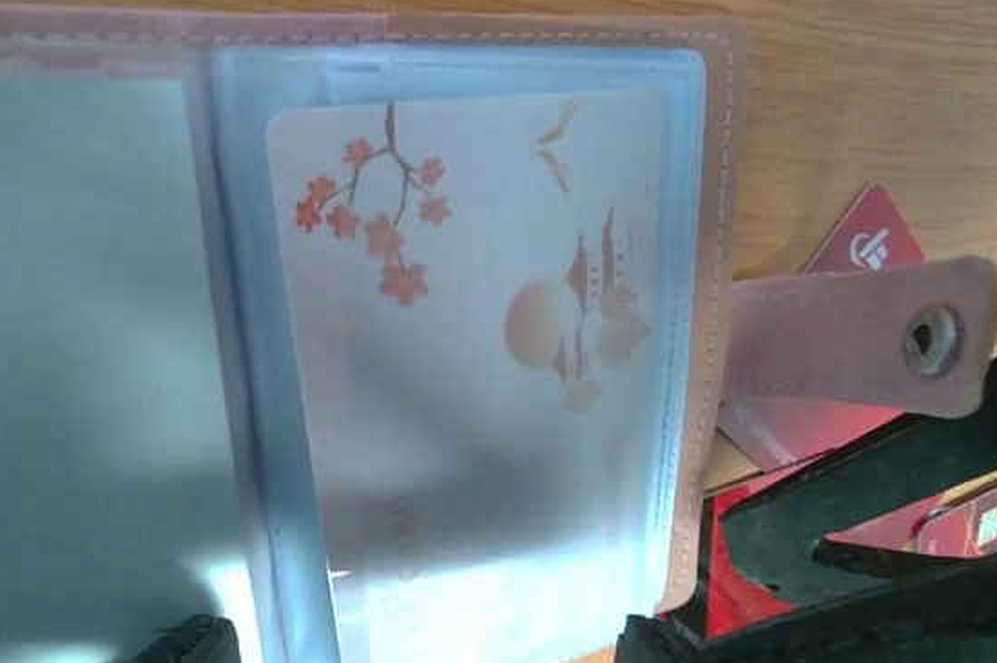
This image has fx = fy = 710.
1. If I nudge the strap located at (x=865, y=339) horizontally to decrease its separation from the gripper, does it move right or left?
left
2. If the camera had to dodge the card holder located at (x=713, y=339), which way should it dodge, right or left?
left
